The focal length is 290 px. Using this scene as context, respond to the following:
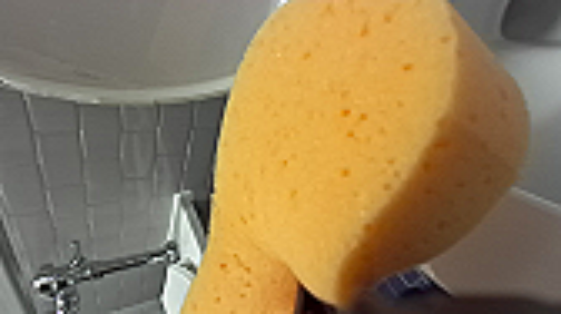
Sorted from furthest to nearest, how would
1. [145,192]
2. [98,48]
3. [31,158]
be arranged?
[145,192], [31,158], [98,48]

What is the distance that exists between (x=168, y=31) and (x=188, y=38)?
0.020m

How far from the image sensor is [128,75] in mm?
302

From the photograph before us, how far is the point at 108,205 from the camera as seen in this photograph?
2.549 feet

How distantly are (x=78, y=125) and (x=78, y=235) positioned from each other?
366mm

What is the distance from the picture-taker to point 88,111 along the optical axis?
0.593 m

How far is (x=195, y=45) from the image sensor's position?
312 mm

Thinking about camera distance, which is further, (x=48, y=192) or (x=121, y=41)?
(x=48, y=192)

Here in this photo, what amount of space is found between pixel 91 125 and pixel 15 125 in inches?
4.91

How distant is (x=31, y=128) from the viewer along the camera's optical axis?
56.4 centimetres

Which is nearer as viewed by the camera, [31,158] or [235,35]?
[235,35]

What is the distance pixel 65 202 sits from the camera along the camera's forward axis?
2.317 ft

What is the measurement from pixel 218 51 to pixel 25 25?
0.566ft

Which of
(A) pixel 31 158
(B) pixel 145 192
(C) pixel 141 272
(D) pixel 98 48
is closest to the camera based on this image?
(D) pixel 98 48

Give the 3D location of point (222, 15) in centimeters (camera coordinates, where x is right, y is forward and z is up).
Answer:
(-5.3, 30.4, 15.1)

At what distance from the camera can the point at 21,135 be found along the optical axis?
56.3cm

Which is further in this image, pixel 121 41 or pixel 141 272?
pixel 141 272

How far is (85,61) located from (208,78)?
121 mm

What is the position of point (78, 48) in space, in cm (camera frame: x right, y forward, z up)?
(-18.4, 27.5, 10.6)

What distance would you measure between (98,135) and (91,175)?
0.119 meters

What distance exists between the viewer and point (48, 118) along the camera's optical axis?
0.565 m

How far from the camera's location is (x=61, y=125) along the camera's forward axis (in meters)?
0.586

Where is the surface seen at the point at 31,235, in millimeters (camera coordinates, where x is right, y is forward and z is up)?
(-603, 723, -189)
